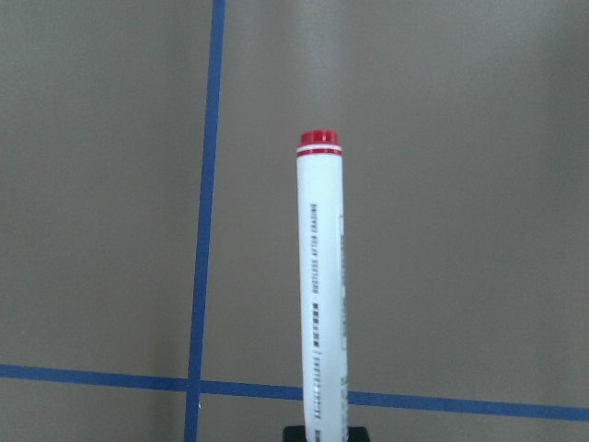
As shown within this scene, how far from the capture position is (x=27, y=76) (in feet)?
1.13

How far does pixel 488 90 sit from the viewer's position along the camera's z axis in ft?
1.09

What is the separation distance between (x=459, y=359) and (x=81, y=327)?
0.30 m

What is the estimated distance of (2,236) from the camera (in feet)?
1.12

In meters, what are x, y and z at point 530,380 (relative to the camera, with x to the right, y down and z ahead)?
(0.181, 0.121, 0.326)

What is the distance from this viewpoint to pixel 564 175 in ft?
1.08

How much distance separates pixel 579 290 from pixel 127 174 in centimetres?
36.3

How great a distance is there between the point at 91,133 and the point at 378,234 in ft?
0.79

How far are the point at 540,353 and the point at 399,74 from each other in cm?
24.1

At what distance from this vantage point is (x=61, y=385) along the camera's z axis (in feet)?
1.10

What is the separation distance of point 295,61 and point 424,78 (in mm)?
102

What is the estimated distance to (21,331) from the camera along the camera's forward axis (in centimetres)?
33.8

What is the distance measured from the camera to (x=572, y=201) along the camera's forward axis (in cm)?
32.9

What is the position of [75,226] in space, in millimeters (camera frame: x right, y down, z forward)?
(-174, 3, 339)

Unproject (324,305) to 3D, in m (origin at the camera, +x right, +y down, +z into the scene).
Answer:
(0.009, 0.024, 0.126)

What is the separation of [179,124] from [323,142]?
0.790ft

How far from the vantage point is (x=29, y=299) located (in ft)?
1.11

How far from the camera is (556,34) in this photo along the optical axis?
33.3cm
